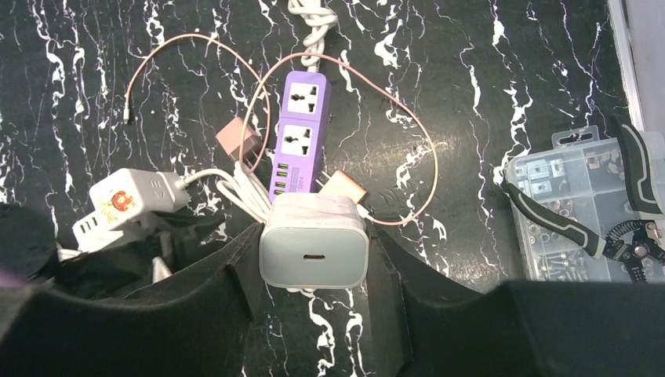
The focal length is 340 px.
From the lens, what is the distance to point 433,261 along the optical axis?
397mm

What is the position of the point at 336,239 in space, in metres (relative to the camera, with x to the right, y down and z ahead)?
(0.001, 0.018, 0.128)

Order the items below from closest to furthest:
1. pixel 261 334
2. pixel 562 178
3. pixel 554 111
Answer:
pixel 562 178, pixel 554 111, pixel 261 334

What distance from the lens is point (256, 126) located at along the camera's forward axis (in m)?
0.437

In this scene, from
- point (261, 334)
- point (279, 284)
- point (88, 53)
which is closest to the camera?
point (279, 284)

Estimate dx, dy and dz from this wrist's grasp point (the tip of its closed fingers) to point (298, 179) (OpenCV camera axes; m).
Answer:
(-0.032, -0.032, 0.246)

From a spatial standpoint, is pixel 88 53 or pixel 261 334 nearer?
pixel 261 334

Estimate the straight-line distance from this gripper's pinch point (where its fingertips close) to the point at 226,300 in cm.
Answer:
6.4

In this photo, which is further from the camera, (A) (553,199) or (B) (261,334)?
(B) (261,334)

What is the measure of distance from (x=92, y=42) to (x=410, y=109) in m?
0.460

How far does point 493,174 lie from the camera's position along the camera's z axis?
385 mm

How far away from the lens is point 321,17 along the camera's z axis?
383mm

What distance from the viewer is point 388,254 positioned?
4.09 inches

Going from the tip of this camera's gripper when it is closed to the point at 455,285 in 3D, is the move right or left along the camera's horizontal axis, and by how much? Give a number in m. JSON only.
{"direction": "right", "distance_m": 0.037}

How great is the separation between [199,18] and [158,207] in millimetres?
257

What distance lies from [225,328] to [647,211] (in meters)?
0.387

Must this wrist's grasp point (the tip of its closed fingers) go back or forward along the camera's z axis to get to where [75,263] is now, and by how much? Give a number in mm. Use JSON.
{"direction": "forward", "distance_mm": 102}

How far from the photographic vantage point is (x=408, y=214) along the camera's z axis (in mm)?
402

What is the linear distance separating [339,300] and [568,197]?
27.4 centimetres

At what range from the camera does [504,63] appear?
0.381 m

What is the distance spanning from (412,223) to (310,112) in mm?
176

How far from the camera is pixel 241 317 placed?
0.106 m

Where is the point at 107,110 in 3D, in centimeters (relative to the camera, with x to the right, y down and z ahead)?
(-32.2, -11.6, 47.9)

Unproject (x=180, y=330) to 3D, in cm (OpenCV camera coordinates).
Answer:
(-2.9, 2.6, 6.3)

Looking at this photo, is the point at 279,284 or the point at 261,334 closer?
the point at 279,284

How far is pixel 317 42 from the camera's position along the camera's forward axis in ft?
1.300

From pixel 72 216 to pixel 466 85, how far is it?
22.26 inches
